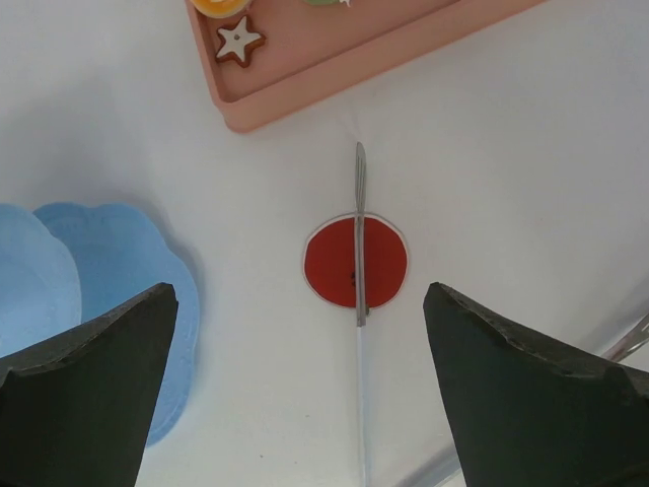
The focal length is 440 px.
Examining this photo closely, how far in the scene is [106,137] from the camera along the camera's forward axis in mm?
440

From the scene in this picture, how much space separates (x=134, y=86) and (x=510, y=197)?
0.378m

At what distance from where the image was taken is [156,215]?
0.414 m

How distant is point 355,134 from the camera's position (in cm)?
38.6

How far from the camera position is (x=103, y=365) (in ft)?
0.304

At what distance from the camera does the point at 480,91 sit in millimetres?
370

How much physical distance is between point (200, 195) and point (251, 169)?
5.5 centimetres

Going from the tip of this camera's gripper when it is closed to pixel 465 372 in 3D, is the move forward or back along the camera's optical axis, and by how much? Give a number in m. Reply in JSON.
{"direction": "back", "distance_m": 0.035}

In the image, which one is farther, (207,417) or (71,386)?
(207,417)

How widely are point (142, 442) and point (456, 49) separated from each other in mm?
381

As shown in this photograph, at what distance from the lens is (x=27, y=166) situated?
0.455m

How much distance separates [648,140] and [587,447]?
1.171 feet

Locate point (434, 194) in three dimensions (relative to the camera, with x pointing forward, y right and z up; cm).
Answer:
(36.4, 9.0, 4.1)

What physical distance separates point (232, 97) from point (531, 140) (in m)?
0.258

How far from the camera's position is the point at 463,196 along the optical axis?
360 mm

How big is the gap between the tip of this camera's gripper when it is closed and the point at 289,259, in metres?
0.233

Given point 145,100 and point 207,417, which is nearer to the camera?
point 207,417

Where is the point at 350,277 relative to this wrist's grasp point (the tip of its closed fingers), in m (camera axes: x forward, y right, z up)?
(0.218, 0.029, -0.011)

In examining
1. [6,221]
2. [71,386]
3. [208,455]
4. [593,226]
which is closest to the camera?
[71,386]

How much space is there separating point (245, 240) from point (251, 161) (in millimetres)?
74

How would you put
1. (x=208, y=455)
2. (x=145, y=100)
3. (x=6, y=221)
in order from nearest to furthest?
1. (x=6, y=221)
2. (x=208, y=455)
3. (x=145, y=100)

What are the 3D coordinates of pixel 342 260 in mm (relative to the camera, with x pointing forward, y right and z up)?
(371, 14, -14)

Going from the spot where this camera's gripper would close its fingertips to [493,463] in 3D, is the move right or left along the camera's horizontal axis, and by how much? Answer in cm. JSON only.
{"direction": "right", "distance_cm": 4.6}

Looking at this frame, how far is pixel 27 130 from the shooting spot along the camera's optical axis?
46.4 cm

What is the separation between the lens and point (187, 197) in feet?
1.347

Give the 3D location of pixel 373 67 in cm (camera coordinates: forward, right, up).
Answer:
(37.6, 4.2, 15.1)

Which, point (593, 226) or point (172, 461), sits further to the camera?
point (172, 461)
